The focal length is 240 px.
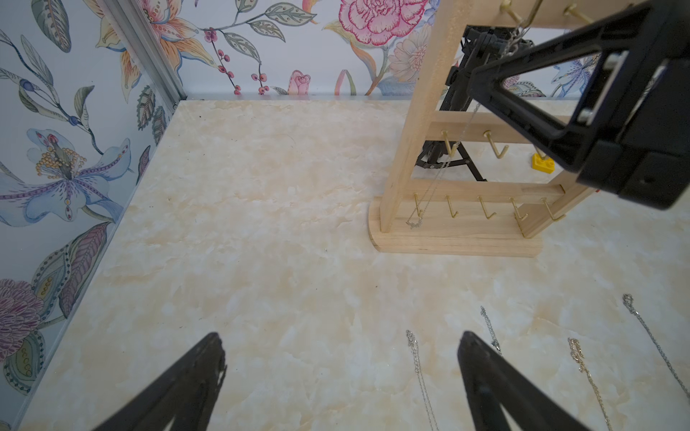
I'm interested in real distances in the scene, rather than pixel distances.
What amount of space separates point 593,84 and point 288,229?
327 mm

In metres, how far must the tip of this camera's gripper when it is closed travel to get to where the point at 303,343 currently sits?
0.216

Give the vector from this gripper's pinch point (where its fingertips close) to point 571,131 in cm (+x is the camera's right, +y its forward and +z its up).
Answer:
(10.7, 1.7, 8.4)

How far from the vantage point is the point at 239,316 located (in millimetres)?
297

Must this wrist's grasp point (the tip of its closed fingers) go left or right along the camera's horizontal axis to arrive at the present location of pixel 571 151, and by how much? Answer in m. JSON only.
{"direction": "right", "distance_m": 0.108}

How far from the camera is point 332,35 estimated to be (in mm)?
463

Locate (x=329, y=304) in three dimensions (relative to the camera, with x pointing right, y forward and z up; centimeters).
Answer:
(-1.5, 30.6, -11.3)

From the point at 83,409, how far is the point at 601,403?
1.787 feet

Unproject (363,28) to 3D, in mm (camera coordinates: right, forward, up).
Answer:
(40, 456, 320)

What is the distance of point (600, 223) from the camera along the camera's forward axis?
380 mm

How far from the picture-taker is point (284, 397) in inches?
10.09

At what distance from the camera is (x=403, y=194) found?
286 mm

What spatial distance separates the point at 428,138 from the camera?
22.5cm

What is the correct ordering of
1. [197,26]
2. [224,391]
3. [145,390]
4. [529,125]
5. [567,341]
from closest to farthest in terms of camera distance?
[145,390], [529,125], [224,391], [567,341], [197,26]

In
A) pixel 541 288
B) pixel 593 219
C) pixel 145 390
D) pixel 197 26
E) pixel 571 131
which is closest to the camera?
pixel 145 390

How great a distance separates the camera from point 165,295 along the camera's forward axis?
307mm

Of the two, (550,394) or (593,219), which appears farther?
(593,219)

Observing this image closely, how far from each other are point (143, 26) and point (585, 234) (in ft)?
2.673

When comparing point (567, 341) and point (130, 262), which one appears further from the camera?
point (130, 262)

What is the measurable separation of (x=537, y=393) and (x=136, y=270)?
41.6cm

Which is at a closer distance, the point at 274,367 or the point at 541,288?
the point at 274,367

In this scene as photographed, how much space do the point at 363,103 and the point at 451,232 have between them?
0.316m

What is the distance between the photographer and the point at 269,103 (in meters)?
0.510

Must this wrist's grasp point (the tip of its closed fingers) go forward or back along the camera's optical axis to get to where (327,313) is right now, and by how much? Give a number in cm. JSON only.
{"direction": "forward", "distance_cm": 20.6}

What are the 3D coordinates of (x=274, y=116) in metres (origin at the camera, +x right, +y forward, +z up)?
(-0.135, 0.489, 0.176)

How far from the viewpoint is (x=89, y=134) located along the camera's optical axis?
0.376 m

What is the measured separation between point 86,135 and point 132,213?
0.447 feet
